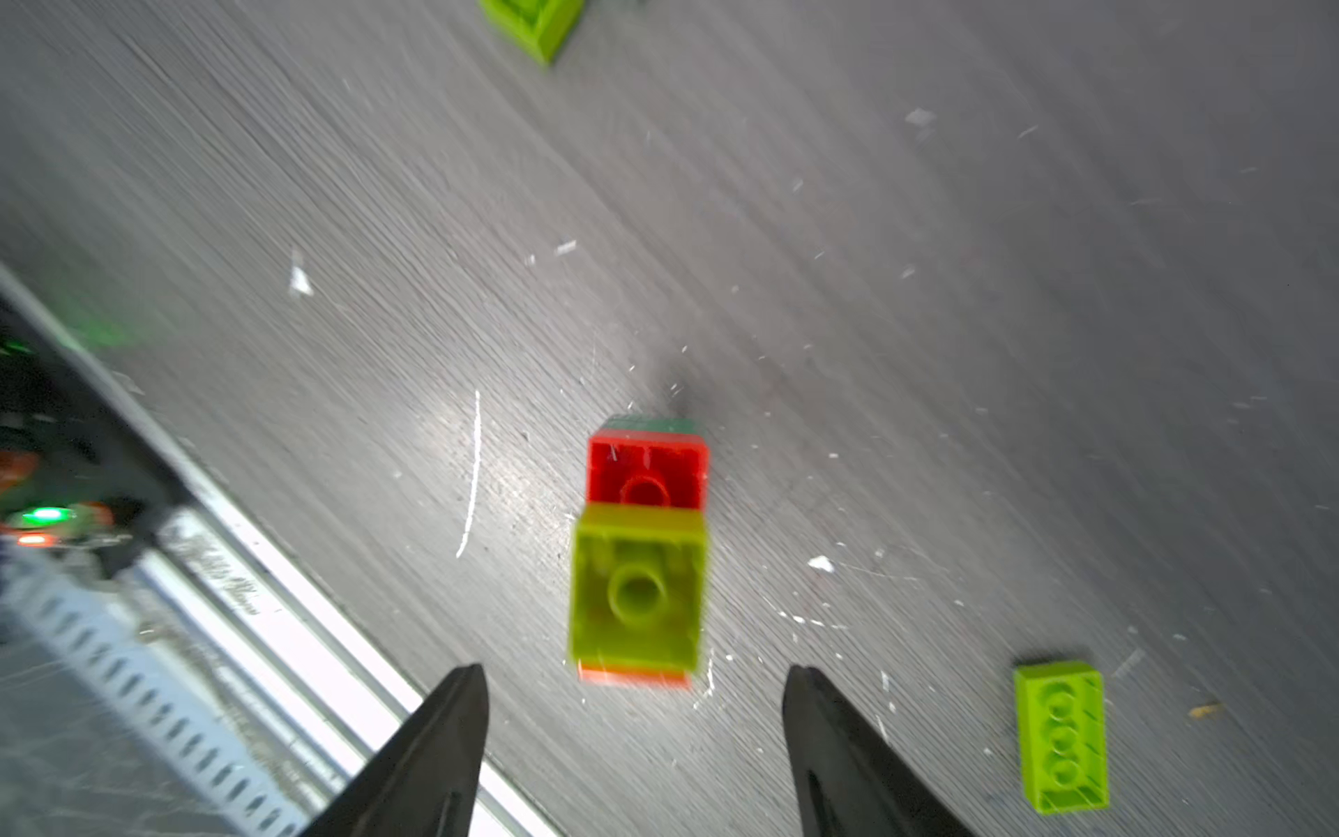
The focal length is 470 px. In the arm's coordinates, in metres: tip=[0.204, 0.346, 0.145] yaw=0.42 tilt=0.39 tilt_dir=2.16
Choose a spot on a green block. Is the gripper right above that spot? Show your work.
Green block: pixel (637, 586)
Spot straight below the gripper: (655, 647)
Gap right in the image ≈ -0.005 m
Gap up in the image ≈ 0.012 m
Image right, in the arm's axes = (cos(yaw), sin(yaw)) = (cos(0.42), sin(0.42)) = (0.913, 0.408)
Image up, in the arm's axes = (-sin(yaw), cos(yaw)) = (-0.408, 0.913)
Move = gap right · image right + gap up · image up = -0.005 · (0.913, 0.408) + 0.012 · (-0.408, 0.913) = (-0.009, 0.009) m
Target = tip + move = (0.204, 0.346) + (-0.009, 0.009) = (0.195, 0.355) m
Distance to move = √((-0.009)² + 0.009²) = 0.013 m
Lined up (within 0.02 m)? 0.013 < 0.02, so yes
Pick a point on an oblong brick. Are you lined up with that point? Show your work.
Oblong brick: pixel (1061, 736)
Spot straight below the gripper: (655, 647)
Gap right in the image ≈ 0.185 m
Gap up in the image ≈ -0.097 m
Image right, in the arm's axes = (cos(yaw), sin(yaw)) = (cos(0.42), sin(0.42)) = (0.913, 0.408)
Image up, in the arm's axes = (-sin(yaw), cos(yaw)) = (-0.408, 0.913)
Move = gap right · image right + gap up · image up = 0.185 · (0.913, 0.408) + (-0.097) · (-0.408, 0.913) = (0.208, -0.013) m
Target = tip + move = (0.204, 0.346) + (0.208, -0.013) = (0.412, 0.333) m
Distance to move = √(0.208² + (-0.013)²) = 0.208 m
Lined up (within 0.02 m)? 0.208 ≥ 0.02, so no
